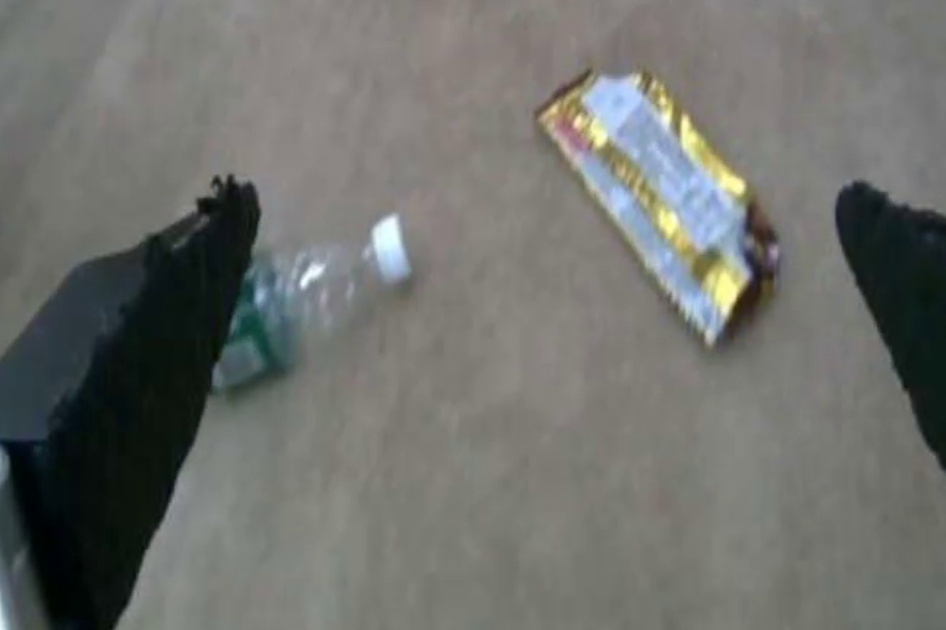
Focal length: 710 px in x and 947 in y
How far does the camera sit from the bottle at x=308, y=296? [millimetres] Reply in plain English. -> Measured from the camera, the bottle at x=308, y=296 is 449 mm away.
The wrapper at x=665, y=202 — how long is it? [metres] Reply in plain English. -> End to end, the wrapper at x=665, y=202 spans about 0.178 m.
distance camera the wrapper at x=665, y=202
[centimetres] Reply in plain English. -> The wrapper at x=665, y=202 has a depth from the camera of 43.7 cm.
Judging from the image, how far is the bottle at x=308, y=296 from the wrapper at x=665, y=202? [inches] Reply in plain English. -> Taking depth into account, the bottle at x=308, y=296 and the wrapper at x=665, y=202 are 8.9 in apart.
